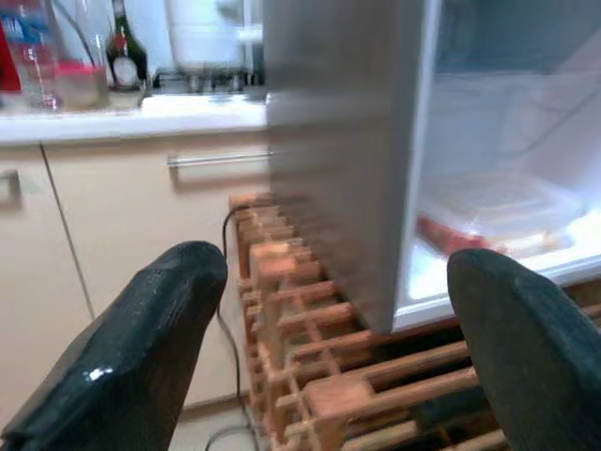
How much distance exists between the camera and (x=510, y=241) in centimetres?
44.5

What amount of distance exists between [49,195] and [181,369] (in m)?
0.72

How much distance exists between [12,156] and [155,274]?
71.8cm

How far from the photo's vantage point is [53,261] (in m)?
0.70

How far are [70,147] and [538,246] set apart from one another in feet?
2.36

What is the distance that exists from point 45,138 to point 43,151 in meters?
0.03

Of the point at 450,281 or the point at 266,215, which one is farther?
the point at 266,215

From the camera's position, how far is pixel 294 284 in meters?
0.50

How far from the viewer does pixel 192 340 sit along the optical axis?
7.9cm

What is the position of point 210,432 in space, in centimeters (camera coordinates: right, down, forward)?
(-24.2, 53.0, 97.6)

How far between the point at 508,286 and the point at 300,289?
0.41 m

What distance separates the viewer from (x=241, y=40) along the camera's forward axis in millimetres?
925

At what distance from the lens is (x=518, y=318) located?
7.2cm

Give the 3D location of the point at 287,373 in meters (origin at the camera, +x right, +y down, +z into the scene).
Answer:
(-0.025, 0.218, 0.565)

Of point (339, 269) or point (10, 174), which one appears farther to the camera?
point (10, 174)

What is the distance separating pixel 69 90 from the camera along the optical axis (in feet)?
2.07

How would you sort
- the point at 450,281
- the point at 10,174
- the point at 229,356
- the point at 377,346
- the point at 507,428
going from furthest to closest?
the point at 229,356, the point at 10,174, the point at 377,346, the point at 450,281, the point at 507,428

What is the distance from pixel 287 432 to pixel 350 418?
0.15 meters

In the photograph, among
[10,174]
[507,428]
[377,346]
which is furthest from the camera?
[10,174]

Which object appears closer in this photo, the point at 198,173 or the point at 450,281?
the point at 450,281

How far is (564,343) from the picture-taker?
0.06 meters

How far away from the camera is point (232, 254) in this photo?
796 millimetres

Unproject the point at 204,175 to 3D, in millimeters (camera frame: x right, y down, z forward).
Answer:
(-190, -97, 720)
